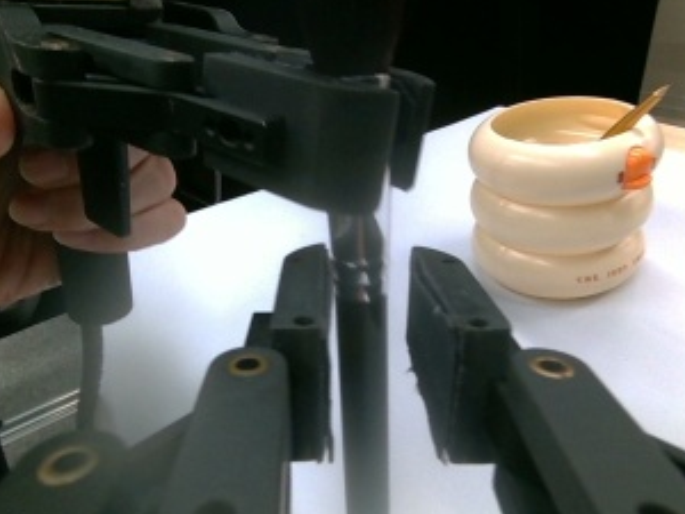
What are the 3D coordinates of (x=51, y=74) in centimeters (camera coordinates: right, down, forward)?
(-6.0, -3.8, 9.9)

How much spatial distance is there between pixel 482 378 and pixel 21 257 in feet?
0.594

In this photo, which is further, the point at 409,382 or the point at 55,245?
the point at 409,382

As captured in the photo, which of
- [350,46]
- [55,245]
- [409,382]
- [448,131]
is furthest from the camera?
[448,131]

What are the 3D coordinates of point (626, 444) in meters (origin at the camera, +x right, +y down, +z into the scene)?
(0.030, 0.020, 0.054)

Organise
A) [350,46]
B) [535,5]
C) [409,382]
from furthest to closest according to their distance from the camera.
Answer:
[535,5] → [409,382] → [350,46]

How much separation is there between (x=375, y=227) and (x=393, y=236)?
319mm

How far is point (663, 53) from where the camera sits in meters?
1.456

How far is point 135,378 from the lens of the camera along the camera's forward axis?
12.30 inches

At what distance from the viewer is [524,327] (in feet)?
0.960

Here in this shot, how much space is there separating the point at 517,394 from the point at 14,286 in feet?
0.625

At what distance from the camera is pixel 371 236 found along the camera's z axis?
0.288 feet

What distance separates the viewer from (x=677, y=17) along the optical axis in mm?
1396

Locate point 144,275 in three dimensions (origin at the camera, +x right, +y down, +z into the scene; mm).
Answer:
(-170, 16, 421)

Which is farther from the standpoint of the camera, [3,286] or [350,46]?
[3,286]

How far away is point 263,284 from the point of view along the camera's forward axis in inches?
14.85

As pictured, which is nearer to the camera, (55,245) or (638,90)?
(55,245)

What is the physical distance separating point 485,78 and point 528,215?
90.3 cm

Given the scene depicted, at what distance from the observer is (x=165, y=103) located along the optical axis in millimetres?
100

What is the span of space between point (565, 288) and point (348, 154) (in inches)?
9.63

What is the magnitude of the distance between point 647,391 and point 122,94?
0.259 meters

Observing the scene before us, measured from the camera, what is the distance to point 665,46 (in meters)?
1.445

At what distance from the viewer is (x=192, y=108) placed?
0.099m
